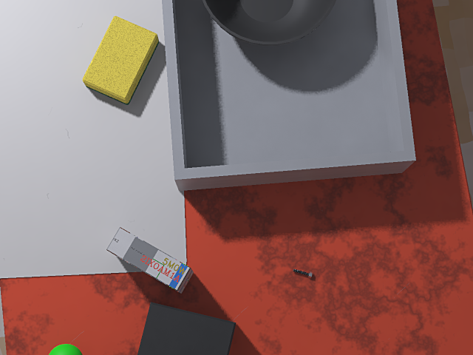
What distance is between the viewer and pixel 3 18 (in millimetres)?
1008

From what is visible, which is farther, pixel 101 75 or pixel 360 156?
pixel 101 75

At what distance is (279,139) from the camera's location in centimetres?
98.1

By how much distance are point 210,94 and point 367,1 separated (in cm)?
22.1

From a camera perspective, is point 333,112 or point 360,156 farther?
point 333,112

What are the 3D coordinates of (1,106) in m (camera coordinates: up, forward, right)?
(0.084, 0.989, -0.276)

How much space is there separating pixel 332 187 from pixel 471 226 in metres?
0.17

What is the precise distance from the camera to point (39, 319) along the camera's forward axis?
37.29 inches

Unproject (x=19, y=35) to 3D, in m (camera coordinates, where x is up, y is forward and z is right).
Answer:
(0.169, 1.004, -0.259)

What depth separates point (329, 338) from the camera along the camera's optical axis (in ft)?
3.10

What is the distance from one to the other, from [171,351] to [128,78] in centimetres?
31.4

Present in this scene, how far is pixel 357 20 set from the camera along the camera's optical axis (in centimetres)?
100.7

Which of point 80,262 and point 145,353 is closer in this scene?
point 145,353

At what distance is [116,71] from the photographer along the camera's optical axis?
0.97 m

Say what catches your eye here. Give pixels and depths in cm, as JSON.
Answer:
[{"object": "box", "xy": [150, 259], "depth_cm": 88.3}]

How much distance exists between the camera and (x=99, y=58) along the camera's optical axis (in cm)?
97.2

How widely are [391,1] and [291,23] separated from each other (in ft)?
0.41

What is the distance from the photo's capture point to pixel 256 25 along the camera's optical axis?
3.277 ft
